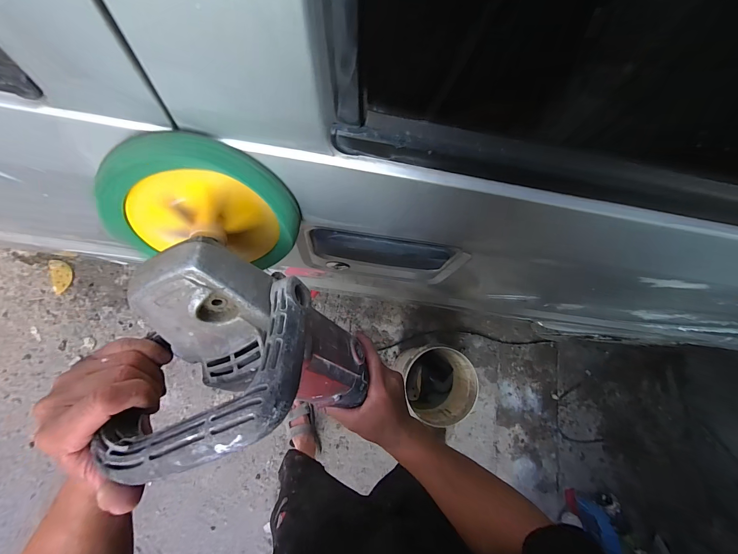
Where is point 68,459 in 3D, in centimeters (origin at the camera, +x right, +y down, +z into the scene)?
(-20.7, 12.5, 21.9)

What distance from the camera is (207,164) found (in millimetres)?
236

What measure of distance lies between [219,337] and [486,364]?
1.30 meters

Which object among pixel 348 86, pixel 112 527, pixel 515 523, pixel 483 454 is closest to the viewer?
pixel 348 86

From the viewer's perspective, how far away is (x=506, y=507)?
35.5 centimetres

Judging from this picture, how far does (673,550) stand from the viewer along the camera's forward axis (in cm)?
133.6

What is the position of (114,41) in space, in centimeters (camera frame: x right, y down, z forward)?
(-13.7, -12.7, 17.1)

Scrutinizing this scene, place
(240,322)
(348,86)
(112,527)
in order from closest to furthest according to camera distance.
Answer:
(348,86)
(240,322)
(112,527)

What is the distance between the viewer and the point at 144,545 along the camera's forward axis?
1075 millimetres

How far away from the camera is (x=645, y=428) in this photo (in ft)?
4.83

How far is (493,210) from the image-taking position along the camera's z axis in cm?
109.9

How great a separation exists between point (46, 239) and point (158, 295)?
1.40 meters

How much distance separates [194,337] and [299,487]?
0.64m

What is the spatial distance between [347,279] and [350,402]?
0.94 m

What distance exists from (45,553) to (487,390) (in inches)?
52.64

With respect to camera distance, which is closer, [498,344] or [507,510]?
[507,510]

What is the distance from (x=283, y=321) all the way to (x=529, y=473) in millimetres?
1499

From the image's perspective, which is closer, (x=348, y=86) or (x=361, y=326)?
(x=348, y=86)

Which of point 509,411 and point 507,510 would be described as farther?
point 509,411

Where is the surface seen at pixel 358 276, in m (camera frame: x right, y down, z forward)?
(-0.041, -0.001, 1.299)

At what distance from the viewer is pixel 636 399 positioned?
4.880ft

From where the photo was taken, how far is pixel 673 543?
1.34m

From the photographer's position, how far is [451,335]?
133.6 cm
